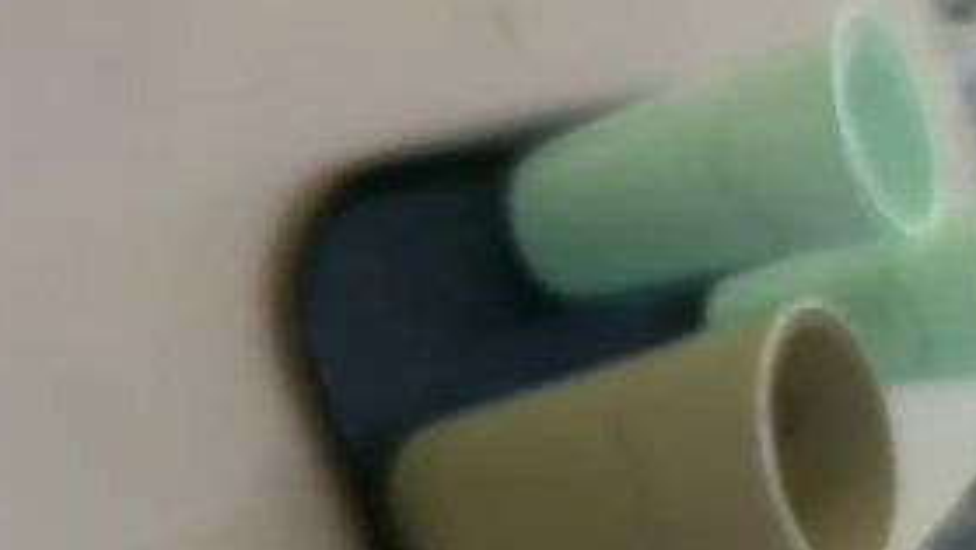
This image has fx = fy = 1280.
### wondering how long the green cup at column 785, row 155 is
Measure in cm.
17.2 centimetres

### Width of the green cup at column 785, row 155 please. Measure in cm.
7.0 centimetres

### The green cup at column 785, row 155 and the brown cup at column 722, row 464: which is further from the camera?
the green cup

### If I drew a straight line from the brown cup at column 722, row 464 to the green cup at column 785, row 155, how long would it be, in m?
0.136 metres

